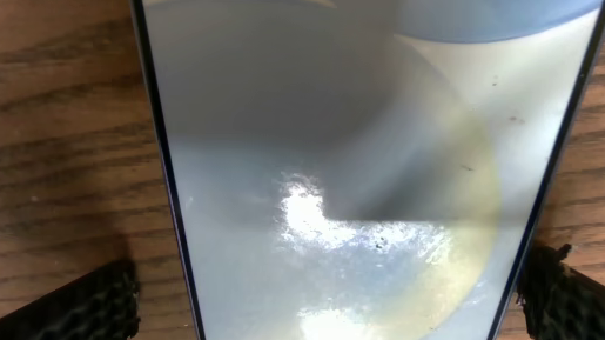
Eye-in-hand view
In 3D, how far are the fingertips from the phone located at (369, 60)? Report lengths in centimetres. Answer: 5.7
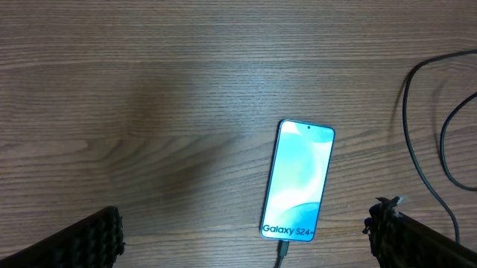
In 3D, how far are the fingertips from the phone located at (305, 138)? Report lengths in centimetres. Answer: 23.3
